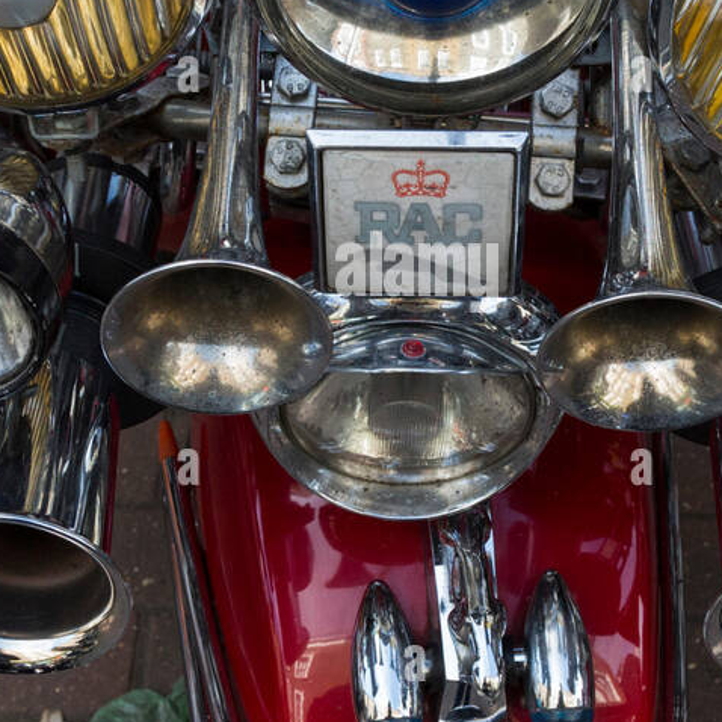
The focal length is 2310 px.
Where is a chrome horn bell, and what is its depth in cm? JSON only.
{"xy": [645, 295], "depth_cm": 92.3}
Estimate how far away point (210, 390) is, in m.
0.951
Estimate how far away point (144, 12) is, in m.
0.976
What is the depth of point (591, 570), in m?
1.141
